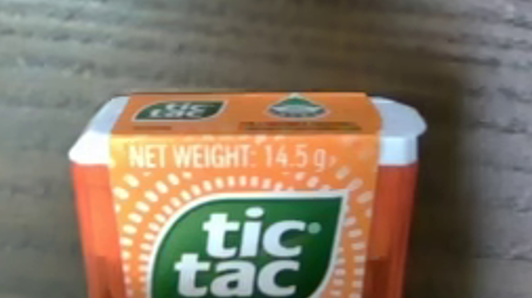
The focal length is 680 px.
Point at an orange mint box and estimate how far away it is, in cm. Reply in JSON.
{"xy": [242, 189], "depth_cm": 6.8}
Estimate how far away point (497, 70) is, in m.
0.083
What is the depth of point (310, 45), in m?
0.083
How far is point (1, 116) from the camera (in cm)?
8.6
